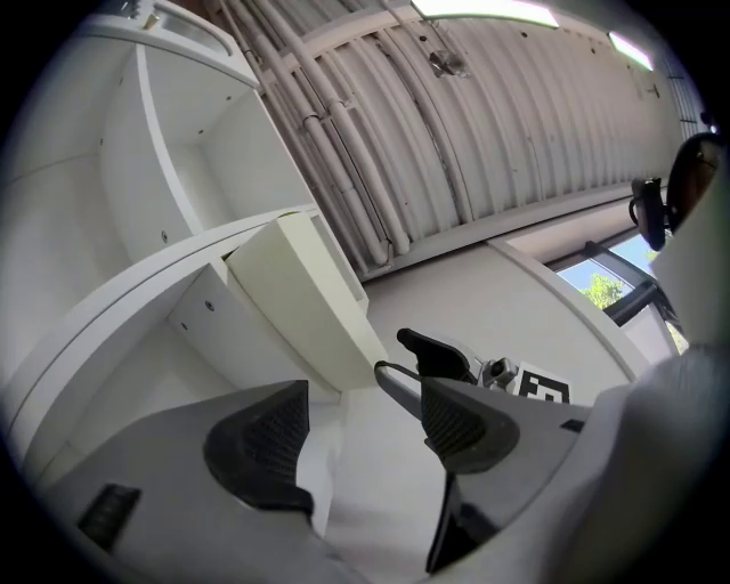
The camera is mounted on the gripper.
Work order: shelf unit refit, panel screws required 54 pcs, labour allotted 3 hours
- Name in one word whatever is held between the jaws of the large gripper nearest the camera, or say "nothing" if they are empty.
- Nothing
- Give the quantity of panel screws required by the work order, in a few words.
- 54 pcs
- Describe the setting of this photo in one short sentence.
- It is an indoor room with white shelving, exposed pipes and a window.
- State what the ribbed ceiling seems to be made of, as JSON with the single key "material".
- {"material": "metal"}
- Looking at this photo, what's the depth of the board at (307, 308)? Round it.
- 17 cm
